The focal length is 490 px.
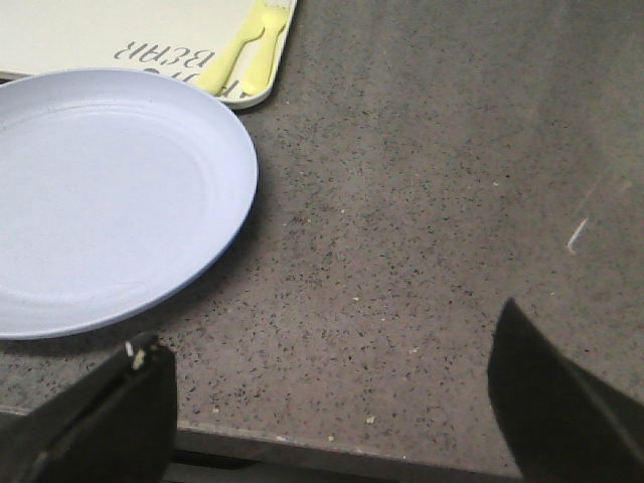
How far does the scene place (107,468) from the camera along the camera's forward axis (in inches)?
3.39

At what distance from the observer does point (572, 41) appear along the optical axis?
0.52 meters

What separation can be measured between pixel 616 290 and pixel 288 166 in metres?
0.23

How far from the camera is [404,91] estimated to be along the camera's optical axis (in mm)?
442

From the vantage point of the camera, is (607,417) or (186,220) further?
(186,220)

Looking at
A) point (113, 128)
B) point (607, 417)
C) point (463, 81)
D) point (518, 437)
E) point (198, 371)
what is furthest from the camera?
point (463, 81)

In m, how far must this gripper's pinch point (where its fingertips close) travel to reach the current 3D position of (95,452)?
0.05

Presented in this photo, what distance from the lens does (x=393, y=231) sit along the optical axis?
0.34 meters

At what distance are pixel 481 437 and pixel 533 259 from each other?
0.13 m

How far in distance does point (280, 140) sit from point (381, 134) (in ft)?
0.27

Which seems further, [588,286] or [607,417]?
[588,286]

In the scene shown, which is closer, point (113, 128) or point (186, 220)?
point (186, 220)

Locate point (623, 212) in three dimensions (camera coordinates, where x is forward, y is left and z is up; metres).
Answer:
(0.364, -0.221, 0.012)

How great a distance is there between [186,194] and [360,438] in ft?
0.63

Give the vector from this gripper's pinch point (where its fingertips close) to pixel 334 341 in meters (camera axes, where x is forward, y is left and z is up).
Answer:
(0.166, -0.006, -0.032)

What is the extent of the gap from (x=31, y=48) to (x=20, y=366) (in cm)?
30.2

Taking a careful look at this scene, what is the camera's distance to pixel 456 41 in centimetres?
50.1

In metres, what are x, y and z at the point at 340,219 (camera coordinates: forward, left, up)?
(0.341, -0.015, 0.007)

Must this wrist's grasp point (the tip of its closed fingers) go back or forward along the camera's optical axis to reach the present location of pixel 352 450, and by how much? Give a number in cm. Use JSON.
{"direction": "forward", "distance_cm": 13.0}

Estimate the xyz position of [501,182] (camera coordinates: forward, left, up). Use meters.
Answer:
(0.375, -0.138, 0.036)

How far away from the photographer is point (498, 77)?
0.47 meters

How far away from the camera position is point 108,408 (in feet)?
0.28

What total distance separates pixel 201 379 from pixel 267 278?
2.83 inches

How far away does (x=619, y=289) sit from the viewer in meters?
0.32

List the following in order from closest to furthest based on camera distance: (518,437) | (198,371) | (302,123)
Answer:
(518,437) < (198,371) < (302,123)

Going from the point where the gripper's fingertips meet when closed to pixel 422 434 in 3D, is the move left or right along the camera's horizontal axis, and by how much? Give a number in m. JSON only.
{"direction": "right", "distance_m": 0.049}

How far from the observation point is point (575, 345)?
0.958ft
